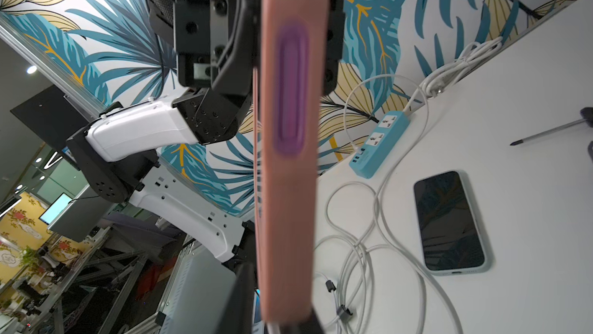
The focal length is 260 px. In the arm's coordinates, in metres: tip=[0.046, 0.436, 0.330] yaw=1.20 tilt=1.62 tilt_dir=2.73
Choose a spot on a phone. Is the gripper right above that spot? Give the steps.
Phone: at (454, 253)
Going straight down, the gripper lands: below the picture
Error right in the picture ~ 0.062 m
Error up in the picture ~ 0.188 m
Picture right, in the arm's axes = (cos(yaw), sin(yaw)) = (cos(1.20), sin(1.20)) = (0.362, 0.932)
Picture up, in the arm's axes = (-sin(yaw), cos(yaw)) = (-0.932, 0.362)
Move = error right * picture right + error up * picture up = 0.062 * (0.362, 0.932) + 0.188 * (-0.932, 0.362) = (-0.153, 0.126) m
Target = tip + move = (0.046, 0.436) + (-0.153, 0.126) = (-0.107, 0.562) m
Length of the move = sqrt((-0.153)**2 + 0.126**2) = 0.198 m
Lined up (within 0.02 m)? 0.198 >= 0.02, so no
